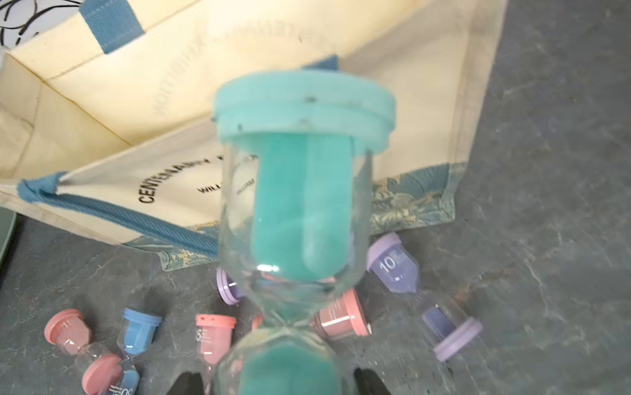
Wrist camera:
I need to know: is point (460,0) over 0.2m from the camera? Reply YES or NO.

NO

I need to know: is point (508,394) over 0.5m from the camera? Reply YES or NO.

NO

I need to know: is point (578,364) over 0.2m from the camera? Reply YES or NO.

YES

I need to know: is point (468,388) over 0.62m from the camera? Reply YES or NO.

NO

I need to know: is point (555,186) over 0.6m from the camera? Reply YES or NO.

NO

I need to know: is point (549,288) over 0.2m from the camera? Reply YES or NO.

YES

